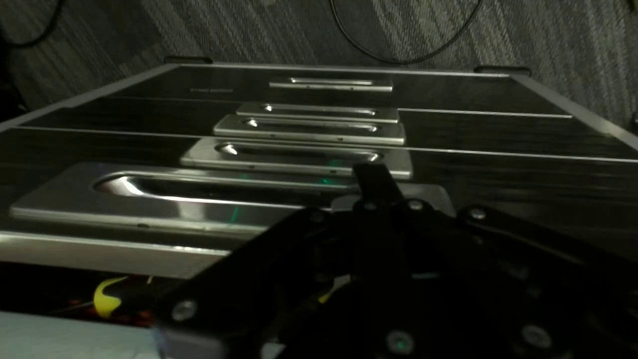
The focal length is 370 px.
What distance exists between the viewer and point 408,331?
0.234 ft

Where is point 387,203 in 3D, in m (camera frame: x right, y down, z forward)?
(0.026, 0.009, 0.140)

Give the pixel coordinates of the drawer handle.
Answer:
(199, 197)

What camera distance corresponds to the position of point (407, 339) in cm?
7.1

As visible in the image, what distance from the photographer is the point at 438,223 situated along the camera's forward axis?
0.117 m

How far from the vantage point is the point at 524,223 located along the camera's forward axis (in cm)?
11.7

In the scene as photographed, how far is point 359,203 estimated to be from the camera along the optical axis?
13.1cm

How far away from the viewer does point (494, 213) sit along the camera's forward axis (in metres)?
0.122

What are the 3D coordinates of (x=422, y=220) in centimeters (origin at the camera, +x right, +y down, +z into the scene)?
(3.4, 1.3, 11.9)

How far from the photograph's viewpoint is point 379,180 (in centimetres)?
15.8

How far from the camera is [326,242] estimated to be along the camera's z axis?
0.397ft
